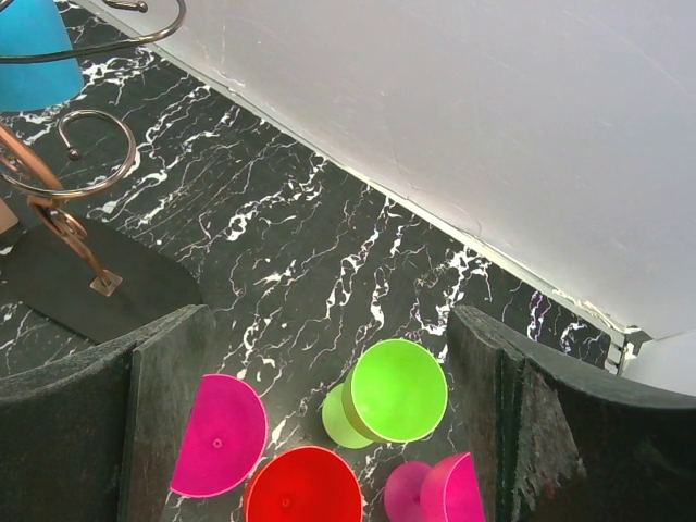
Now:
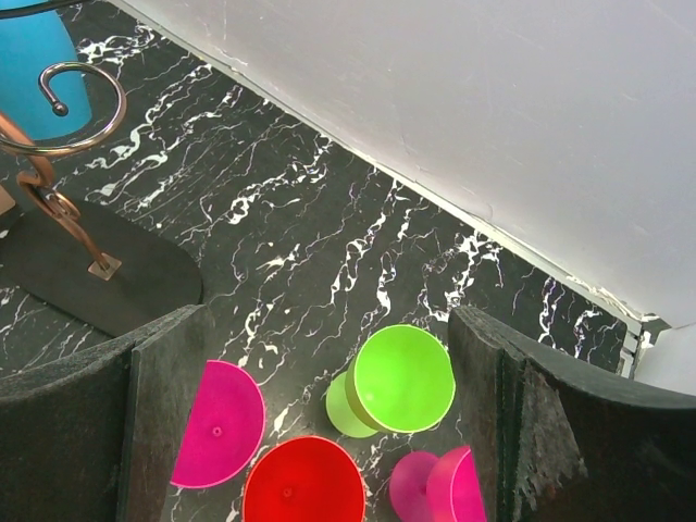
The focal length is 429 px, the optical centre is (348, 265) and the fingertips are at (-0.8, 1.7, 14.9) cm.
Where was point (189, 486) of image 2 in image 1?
[190, 495]
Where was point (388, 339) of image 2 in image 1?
[383, 352]
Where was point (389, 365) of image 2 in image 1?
[384, 377]
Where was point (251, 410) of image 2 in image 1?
[250, 422]
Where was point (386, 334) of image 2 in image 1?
[380, 347]
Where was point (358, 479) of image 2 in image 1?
[356, 487]
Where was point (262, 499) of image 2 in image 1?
[262, 509]
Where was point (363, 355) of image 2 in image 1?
[360, 366]
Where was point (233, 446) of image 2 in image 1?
[233, 457]
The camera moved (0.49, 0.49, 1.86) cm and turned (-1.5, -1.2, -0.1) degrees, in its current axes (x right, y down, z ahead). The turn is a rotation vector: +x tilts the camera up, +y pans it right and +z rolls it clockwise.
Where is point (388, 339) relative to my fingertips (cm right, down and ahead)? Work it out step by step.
In image 1: (383, 352)
Lens distortion: small
With the camera's turn undone = (383, 352) rotated by (1.5, 1.2, 0.1) degrees = (392, 341)
Disparity in x = 392 - 388 = 4 px, too small to triangulate
Depth by eye ≈ 36.1 cm
Right of the camera = (x - centre x) × depth / focal length = (388 - 348) × 36.1 / 429 = 3.4 cm
Down from the camera = (y - centre y) × depth / focal length = (339 - 265) × 36.1 / 429 = 6.2 cm
Offset = (right, down, depth) - fingertips = (3.4, 6.2, 36.1) - (-0.8, 1.7, 14.9) = (4.2, 4.5, 21.2) cm
Would the fingertips close on that exact spot? no
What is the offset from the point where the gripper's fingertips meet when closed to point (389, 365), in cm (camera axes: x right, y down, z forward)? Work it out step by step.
In image 1: (384, 377)
Lens distortion: small
With the camera's turn undone = (384, 377) rotated by (1.5, 1.2, 0.1) degrees = (393, 365)
Disparity in x = 393 - 389 = 4 px, too small to triangulate
Depth by eye ≈ 38.8 cm
Right of the camera = (x - centre x) × depth / focal length = (389 - 348) × 38.8 / 429 = 3.7 cm
Down from the camera = (y - centre y) × depth / focal length = (365 - 265) × 38.8 / 429 = 9.0 cm
Offset = (right, down, depth) - fingertips = (3.7, 9.0, 38.8) - (-0.8, 1.7, 14.9) = (4.5, 7.3, 23.9) cm
Would the fingertips close on that exact spot? no
